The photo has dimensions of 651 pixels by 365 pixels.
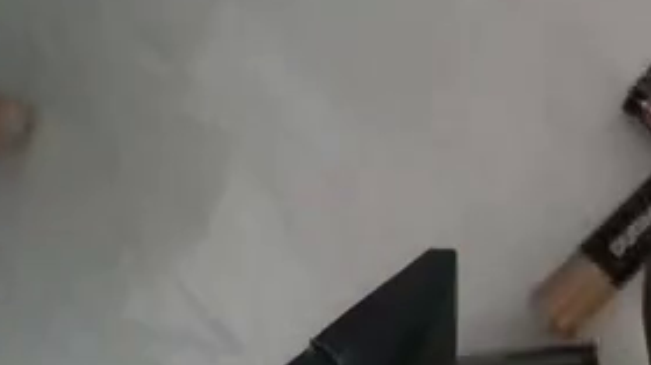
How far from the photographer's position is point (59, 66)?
22.4 centimetres

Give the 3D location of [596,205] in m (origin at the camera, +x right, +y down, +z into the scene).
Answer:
(0.066, 0.006, 0.178)

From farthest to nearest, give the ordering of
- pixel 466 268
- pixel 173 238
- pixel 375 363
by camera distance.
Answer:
pixel 173 238 > pixel 466 268 > pixel 375 363

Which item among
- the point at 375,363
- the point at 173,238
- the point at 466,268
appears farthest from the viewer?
the point at 173,238

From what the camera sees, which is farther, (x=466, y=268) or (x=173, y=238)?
(x=173, y=238)

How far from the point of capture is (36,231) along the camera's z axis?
0.702 ft

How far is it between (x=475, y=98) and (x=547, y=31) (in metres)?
0.026

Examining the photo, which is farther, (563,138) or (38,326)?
(38,326)

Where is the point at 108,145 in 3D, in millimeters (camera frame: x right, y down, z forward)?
(-56, -10, 214)

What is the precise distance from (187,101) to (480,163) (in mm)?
80

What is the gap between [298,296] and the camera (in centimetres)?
19.2

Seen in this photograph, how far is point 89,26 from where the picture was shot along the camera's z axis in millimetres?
224

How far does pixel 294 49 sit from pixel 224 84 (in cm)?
2.1

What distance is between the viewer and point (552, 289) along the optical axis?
0.167 meters

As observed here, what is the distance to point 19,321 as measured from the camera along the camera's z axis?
0.209 m

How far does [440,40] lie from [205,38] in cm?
6.4

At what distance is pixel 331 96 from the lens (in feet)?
0.662

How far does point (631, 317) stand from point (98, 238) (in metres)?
0.135

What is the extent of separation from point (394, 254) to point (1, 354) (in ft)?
0.331

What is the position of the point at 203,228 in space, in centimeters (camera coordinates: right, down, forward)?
(-3.0, 1.2, 20.3)

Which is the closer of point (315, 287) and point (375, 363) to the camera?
point (375, 363)

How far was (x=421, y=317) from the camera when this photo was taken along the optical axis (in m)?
0.080

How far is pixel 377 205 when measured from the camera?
192 mm
